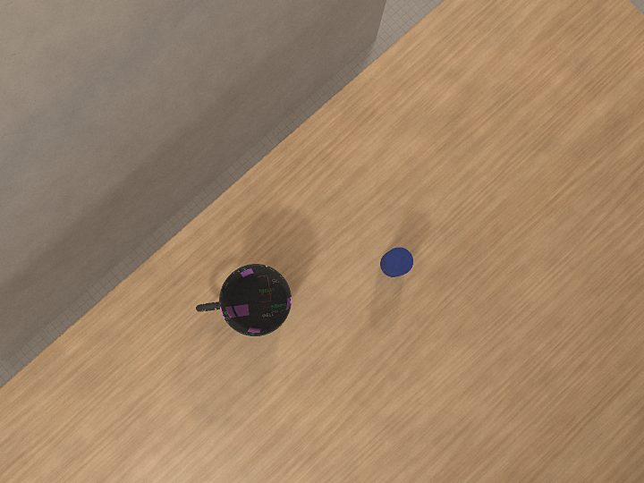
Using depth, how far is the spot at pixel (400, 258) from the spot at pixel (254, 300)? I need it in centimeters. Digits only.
22.4
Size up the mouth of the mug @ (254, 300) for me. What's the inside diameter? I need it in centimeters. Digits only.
9.5
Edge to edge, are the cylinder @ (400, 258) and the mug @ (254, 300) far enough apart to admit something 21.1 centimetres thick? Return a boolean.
false
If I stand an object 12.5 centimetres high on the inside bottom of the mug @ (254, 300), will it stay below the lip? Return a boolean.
false
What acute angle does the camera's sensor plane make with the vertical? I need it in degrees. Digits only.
84
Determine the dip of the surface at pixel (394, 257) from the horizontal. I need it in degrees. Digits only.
0
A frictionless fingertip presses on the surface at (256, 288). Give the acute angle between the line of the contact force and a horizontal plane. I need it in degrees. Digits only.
90
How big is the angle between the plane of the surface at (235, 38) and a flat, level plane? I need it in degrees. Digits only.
90
